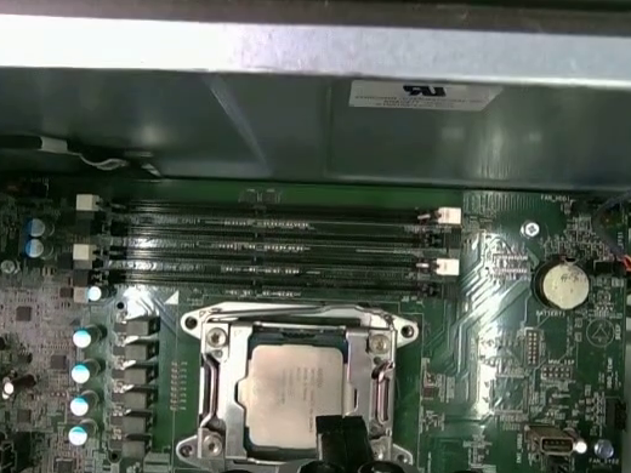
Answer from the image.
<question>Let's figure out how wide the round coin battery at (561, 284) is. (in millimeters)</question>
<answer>It measures about 23 millimeters.</answer>
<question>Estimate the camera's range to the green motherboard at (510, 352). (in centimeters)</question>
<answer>The camera is 20.9 centimeters from the green motherboard at (510, 352).</answer>
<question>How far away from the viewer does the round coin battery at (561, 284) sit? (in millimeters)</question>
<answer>The round coin battery at (561, 284) sits about 204 millimeters away.</answer>
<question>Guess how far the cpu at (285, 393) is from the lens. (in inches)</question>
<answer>Maybe 7.9 inches.</answer>
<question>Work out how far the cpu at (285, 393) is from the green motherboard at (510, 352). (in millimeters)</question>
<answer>I get 99 millimeters.</answer>
